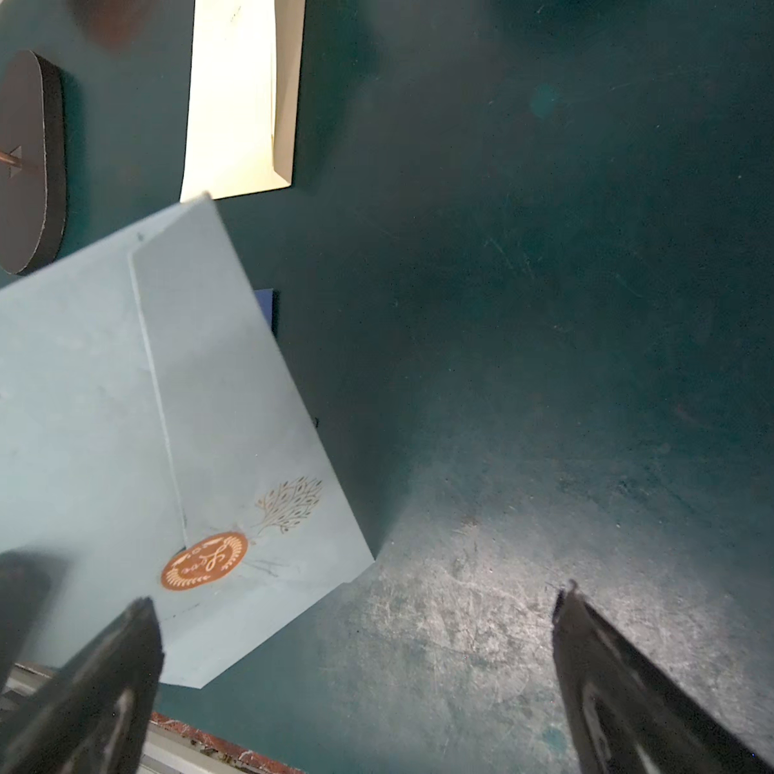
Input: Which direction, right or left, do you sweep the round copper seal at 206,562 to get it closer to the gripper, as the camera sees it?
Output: Right.
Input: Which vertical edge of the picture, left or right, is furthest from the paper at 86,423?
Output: Right.
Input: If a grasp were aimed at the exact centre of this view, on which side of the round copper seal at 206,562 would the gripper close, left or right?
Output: Right.
